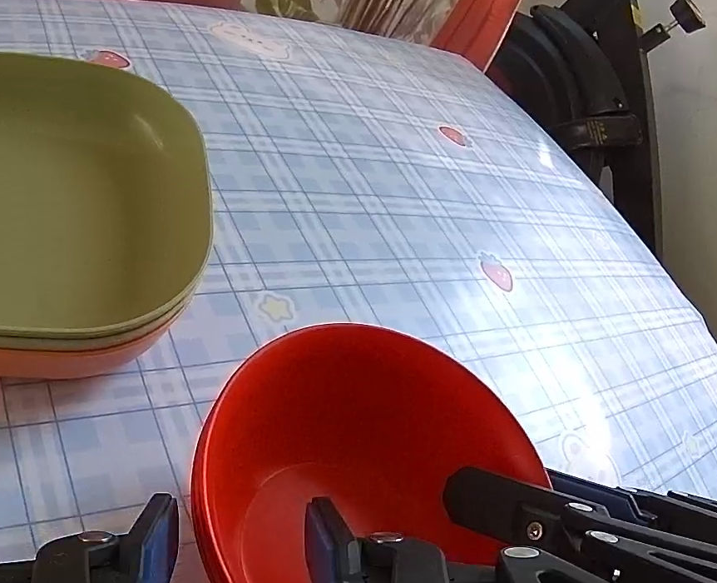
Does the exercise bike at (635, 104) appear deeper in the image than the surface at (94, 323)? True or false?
True

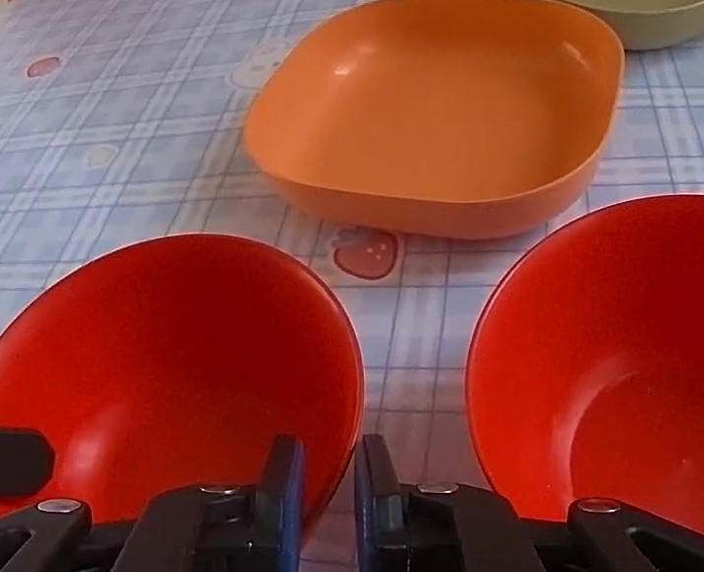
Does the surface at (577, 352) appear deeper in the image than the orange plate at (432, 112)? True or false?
False

